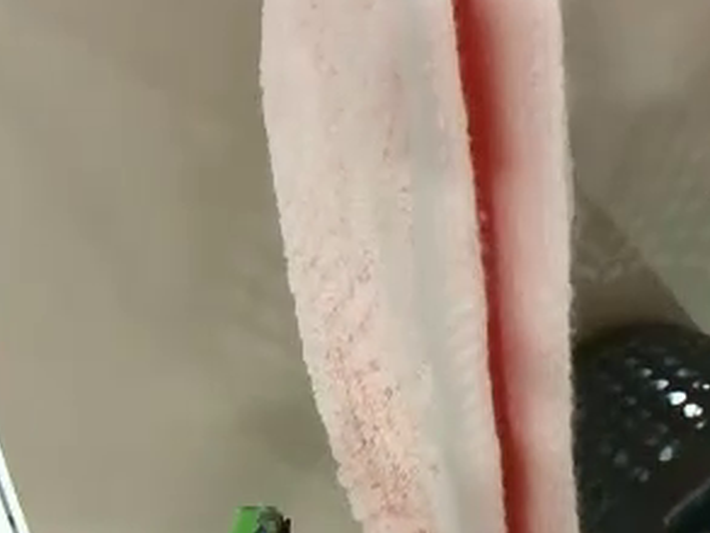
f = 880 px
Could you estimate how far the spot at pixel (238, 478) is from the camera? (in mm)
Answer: 557 mm
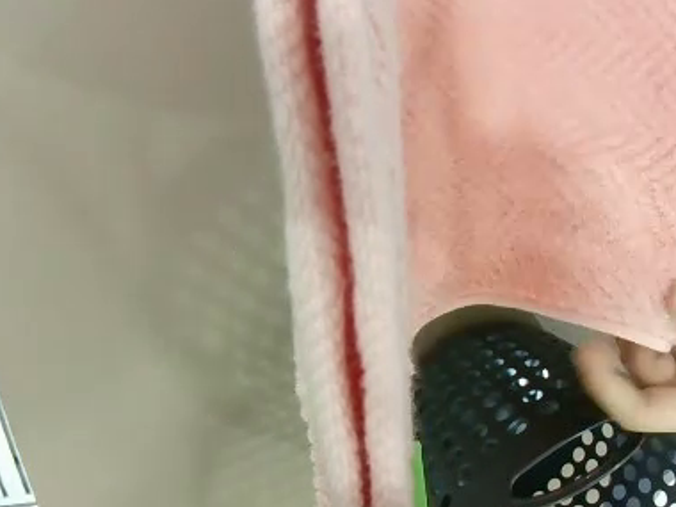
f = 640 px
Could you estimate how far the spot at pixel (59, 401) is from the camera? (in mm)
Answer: 484 mm
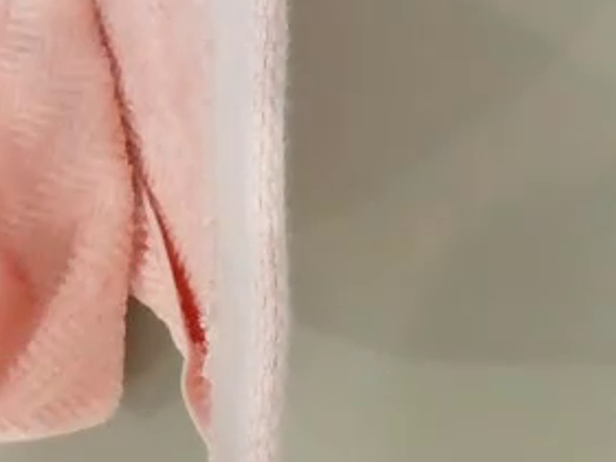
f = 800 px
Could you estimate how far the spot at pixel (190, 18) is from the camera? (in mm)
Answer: 405 mm
